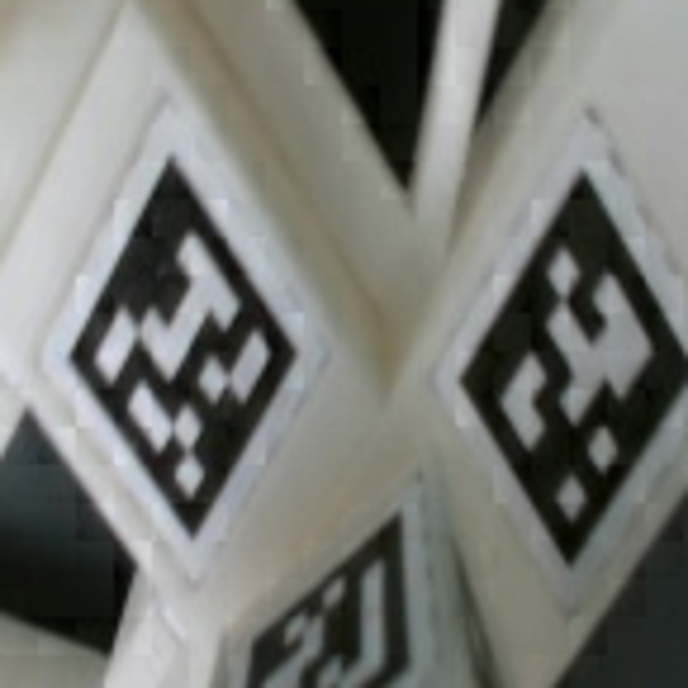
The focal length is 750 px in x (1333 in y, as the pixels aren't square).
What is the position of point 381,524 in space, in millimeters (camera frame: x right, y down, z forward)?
(4, 10, 75)

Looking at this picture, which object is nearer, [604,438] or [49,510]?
[604,438]

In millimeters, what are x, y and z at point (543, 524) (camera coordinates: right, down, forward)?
(24, 12, 91)

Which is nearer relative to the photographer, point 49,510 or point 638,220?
point 638,220

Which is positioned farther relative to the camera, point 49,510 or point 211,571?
point 49,510

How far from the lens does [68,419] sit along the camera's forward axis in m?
0.091

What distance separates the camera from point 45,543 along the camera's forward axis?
0.191 m

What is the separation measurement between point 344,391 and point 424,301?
13mm

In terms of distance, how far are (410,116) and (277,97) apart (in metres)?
0.069

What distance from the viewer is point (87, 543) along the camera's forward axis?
0.628 feet

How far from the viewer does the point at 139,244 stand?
0.088m

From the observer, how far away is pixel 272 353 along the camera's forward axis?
0.293 feet

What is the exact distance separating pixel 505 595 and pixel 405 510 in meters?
0.025

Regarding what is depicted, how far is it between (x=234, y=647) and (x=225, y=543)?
11 millimetres

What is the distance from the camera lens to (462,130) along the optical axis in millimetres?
94

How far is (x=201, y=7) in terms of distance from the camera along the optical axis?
3.60 inches

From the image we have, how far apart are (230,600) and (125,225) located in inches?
1.13

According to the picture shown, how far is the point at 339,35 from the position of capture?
0.156m

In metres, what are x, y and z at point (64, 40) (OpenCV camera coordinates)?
(-0.031, -0.019, 0.084)

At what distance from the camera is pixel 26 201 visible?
0.284 feet

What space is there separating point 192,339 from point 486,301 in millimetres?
35
